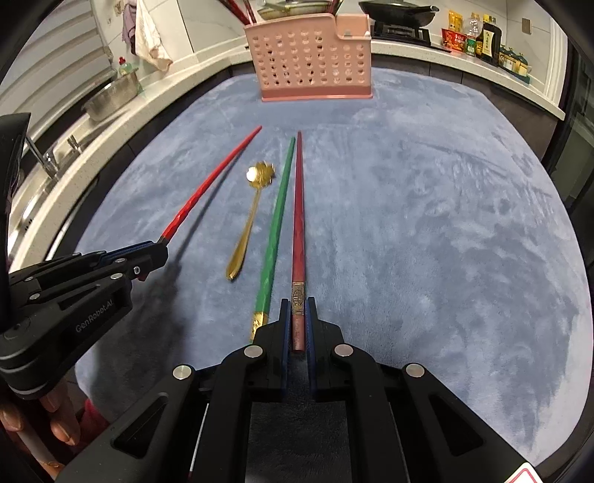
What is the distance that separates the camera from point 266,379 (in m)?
0.065

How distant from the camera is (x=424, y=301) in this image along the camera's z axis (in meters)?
0.132

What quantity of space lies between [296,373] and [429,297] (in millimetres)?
98

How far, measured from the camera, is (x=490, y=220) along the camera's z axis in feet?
0.500

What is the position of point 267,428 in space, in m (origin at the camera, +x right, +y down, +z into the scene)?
(-0.019, 0.106, 0.105)

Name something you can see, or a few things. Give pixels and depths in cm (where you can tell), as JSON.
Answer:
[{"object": "stove", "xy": [401, 30]}, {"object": "dark red chopstick", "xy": [297, 222], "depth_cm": 17.6}, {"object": "green chopstick", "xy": [276, 222], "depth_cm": 18.1}, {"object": "blue-grey plush mat", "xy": [445, 222], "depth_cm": 15.9}, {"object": "gold spoon", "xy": [246, 226], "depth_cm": 18.8}, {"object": "pink perforated utensil holder", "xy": [307, 60], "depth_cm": 25.3}]

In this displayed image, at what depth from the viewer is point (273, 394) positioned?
0.062 metres

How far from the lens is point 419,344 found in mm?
118

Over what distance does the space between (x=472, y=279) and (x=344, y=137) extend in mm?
198

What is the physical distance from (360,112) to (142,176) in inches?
13.06

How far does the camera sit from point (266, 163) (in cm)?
21.1

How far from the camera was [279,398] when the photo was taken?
0.063 metres

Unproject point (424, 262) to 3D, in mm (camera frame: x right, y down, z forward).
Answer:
(89, 9, 146)

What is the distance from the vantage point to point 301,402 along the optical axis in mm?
112

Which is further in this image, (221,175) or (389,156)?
(221,175)

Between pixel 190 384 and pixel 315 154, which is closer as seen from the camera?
pixel 190 384

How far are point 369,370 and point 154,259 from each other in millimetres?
151

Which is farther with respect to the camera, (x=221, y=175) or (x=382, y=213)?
(x=221, y=175)
